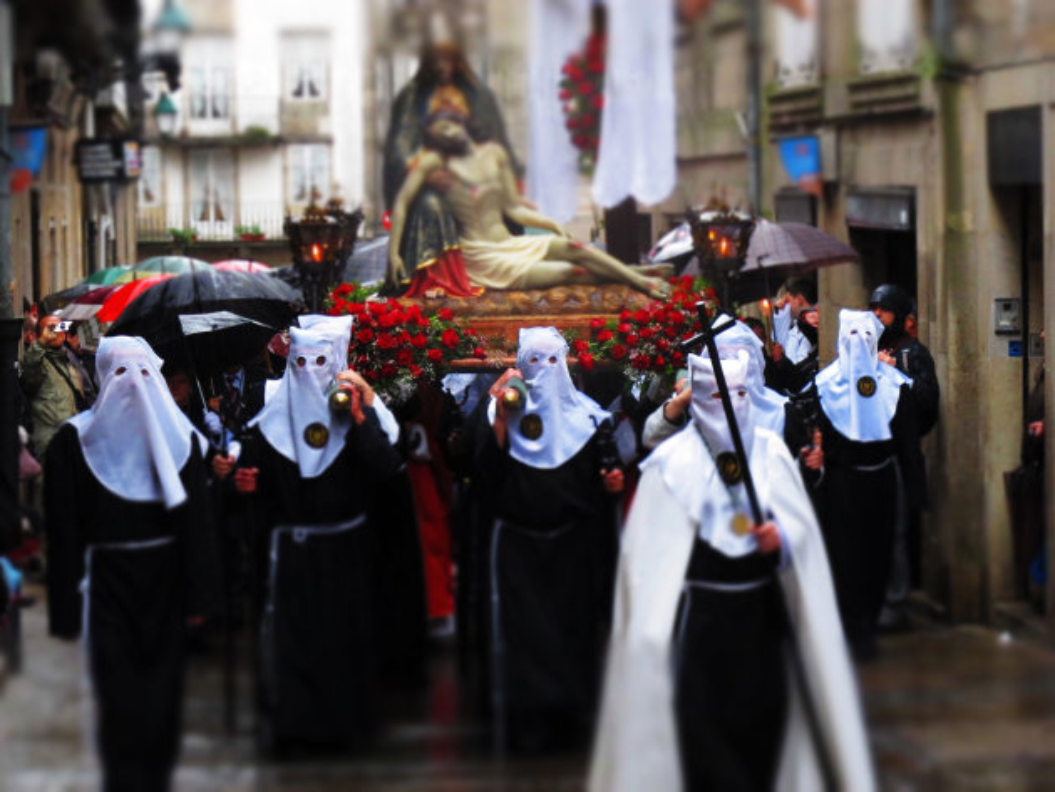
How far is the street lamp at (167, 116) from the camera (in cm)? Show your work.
Endpoints: (167, 92), (164, 134)
True size: about 35.8 cm
Size in pixels = sqrt((167 - 164)^2 + (134 - 92)^2) = 42 px
Focal length: about 2310 px
Depth = focal length * true size / size in pixels = 2310 * 35.8 / 42 = 1969.0 cm
